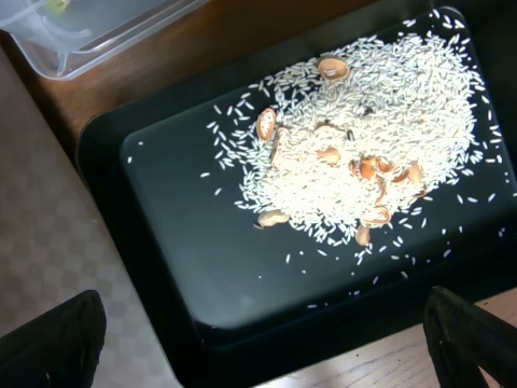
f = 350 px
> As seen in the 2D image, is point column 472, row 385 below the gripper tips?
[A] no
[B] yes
B
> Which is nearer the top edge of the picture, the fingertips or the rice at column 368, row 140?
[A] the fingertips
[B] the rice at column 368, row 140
B
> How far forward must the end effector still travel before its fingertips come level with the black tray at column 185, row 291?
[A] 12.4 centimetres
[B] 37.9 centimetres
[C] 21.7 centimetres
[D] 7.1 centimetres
A
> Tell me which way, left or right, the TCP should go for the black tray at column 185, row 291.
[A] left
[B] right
A
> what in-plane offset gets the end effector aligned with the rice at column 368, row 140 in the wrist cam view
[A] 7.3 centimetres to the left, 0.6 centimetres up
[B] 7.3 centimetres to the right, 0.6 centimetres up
B
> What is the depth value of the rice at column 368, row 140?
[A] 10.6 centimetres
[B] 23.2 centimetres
B
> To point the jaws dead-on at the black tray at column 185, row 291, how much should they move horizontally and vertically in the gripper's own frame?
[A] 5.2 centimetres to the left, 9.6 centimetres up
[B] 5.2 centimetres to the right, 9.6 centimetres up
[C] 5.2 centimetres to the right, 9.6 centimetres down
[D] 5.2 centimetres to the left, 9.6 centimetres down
D
